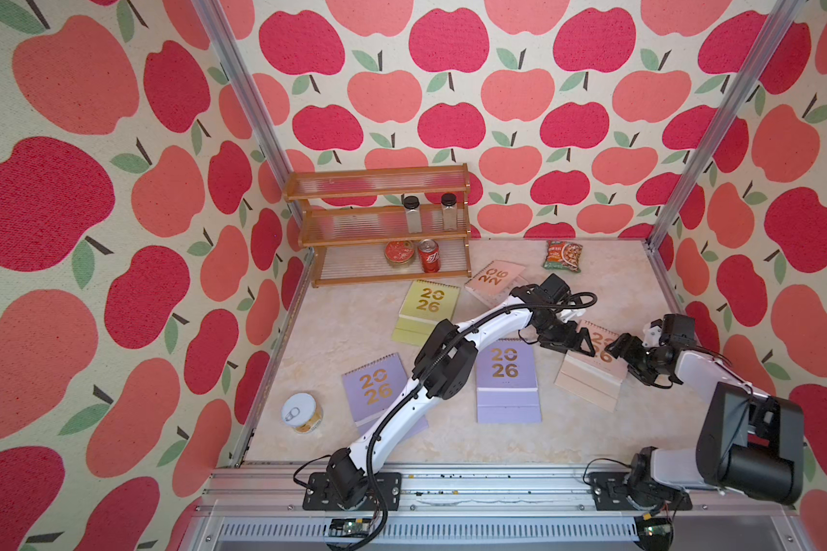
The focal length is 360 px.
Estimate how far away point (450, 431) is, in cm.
83.4
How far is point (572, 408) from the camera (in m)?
0.868
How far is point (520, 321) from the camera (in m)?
0.733
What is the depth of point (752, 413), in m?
0.477
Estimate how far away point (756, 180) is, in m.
0.839
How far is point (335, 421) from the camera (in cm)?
84.9
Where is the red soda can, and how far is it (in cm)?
(428, 248), 104.7 cm
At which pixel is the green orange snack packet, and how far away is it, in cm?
(558, 255), 115.9 cm
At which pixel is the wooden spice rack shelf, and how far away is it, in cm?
(402, 224), 100.7 cm
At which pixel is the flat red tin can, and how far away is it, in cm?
(399, 253), 112.8 cm
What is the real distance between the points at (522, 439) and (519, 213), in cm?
68.7
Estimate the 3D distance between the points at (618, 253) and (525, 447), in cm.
71.8
